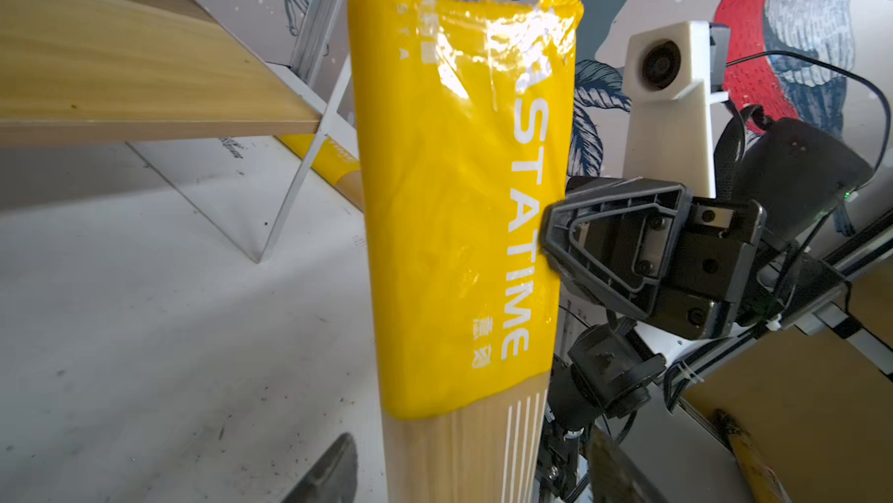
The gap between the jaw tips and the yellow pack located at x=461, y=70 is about 103 millimeters.
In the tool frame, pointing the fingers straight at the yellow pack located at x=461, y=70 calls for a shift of 2 millimeters to the left and 89 millimeters up.
